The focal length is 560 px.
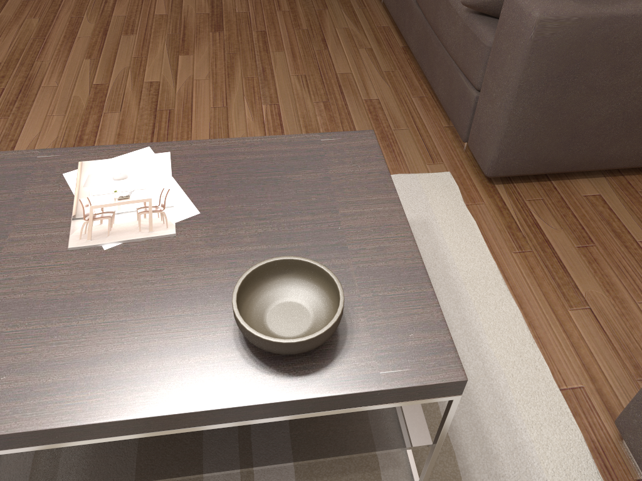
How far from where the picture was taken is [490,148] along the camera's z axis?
2.24 m

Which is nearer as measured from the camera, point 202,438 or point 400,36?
point 202,438

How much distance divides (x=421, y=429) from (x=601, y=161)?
1.60 m

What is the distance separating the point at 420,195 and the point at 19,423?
1708mm

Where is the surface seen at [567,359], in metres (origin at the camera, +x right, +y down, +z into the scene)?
(0.78, 0.38, 1.76)

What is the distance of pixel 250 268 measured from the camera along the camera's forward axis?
3.73ft

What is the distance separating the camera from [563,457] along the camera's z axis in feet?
4.99

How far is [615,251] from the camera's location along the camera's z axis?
2.12 metres

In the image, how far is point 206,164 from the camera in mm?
1512

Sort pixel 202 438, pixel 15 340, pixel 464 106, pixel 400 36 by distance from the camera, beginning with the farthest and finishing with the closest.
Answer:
pixel 400 36 > pixel 464 106 > pixel 202 438 > pixel 15 340

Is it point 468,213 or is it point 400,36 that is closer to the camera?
point 468,213

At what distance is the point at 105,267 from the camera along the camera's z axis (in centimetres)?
123

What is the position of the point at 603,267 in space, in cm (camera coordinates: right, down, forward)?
(104, 10, 206)

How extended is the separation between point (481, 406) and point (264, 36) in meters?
2.57

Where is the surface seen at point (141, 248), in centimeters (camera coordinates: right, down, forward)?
(-41, 2, 128)

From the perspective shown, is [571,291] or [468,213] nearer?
[571,291]

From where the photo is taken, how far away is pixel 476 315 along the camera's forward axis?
6.13ft

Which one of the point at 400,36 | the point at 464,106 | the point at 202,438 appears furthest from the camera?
the point at 400,36

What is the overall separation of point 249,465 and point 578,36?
1.72 m

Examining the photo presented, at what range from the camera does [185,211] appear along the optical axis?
1.37 metres

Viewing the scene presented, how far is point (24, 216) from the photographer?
134cm

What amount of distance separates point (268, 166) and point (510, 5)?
1136 millimetres

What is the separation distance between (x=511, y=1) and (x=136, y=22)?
2376 millimetres
